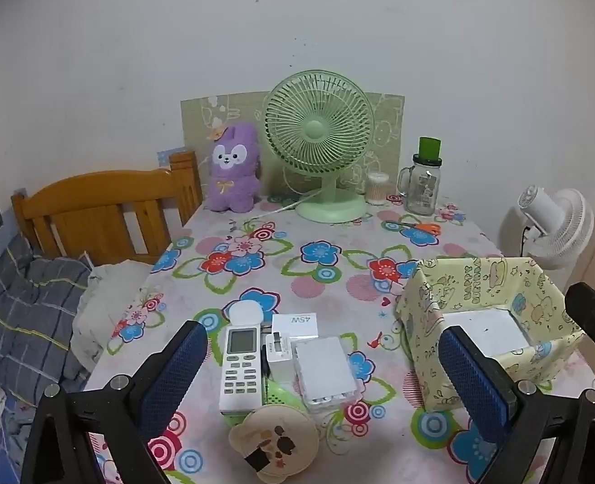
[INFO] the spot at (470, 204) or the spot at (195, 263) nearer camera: The spot at (195, 263).
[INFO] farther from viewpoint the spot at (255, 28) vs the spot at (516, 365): The spot at (255, 28).
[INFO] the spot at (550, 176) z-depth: 0.681 metres.
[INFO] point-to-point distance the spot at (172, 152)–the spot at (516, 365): 0.846 metres.
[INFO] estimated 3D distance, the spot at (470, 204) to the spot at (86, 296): 1.174 metres.
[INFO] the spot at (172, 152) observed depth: 0.705 metres.
